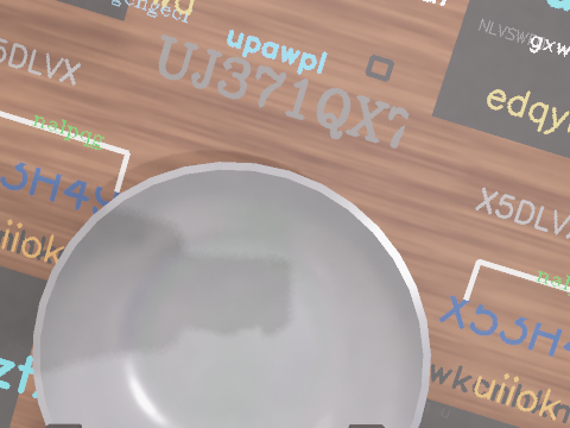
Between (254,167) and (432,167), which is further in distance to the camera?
(432,167)

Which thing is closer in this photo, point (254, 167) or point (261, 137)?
point (254, 167)

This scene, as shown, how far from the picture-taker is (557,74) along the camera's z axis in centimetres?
24.5

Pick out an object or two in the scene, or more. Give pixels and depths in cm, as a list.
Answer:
- bowl [230, 310]: 24.5 cm

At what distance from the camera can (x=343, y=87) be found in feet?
0.80

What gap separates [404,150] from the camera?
0.807ft

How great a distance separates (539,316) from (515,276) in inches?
0.83

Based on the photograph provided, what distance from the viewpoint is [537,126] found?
0.808ft

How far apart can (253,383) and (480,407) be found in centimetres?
10.3

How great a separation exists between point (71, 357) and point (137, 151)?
0.09 metres

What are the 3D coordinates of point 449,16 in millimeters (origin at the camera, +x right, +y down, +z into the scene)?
(71, -85, 242)

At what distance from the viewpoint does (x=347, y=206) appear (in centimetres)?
21.7

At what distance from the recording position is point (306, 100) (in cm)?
24.4

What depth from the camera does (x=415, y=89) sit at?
0.802ft

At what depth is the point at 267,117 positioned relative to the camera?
24.4 cm

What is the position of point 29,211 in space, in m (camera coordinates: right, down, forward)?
(-0.115, -0.001, 0.245)

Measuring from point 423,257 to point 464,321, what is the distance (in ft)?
0.11
